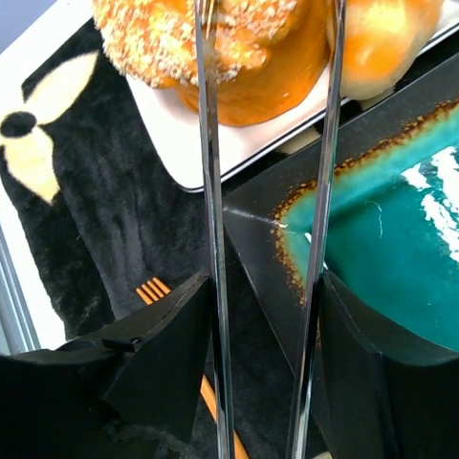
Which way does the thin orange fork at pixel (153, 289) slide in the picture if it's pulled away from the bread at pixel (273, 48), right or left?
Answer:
left
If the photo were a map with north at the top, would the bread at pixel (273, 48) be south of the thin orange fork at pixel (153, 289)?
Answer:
no
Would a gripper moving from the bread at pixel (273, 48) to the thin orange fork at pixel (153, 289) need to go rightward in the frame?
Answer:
no
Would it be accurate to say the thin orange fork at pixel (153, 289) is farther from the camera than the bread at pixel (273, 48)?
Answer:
yes
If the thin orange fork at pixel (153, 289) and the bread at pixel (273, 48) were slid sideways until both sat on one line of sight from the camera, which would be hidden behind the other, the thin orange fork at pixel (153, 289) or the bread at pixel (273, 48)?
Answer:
the thin orange fork
